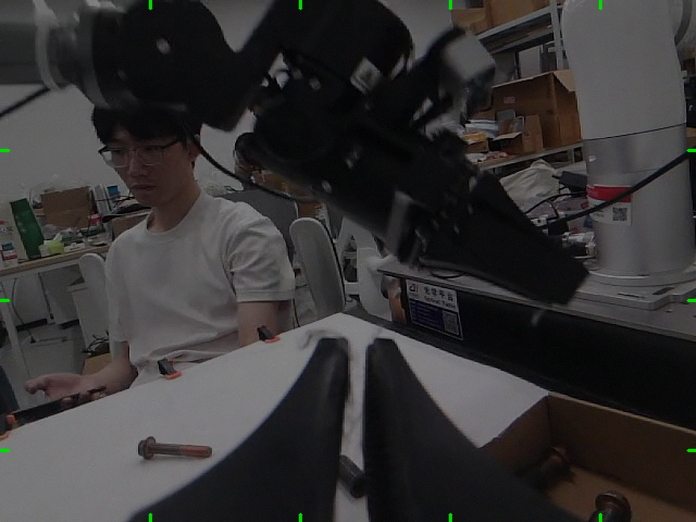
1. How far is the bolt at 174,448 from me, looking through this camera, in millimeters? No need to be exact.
491mm
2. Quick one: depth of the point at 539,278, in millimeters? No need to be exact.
263mm
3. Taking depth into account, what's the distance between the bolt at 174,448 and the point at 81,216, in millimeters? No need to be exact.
3352mm
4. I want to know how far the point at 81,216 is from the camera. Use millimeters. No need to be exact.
3425mm
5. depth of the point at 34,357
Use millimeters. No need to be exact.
3328mm
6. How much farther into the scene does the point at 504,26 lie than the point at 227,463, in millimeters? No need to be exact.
4433mm
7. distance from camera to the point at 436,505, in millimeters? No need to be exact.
61mm
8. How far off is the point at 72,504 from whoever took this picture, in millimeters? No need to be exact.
452mm
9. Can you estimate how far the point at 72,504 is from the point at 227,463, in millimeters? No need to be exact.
483mm
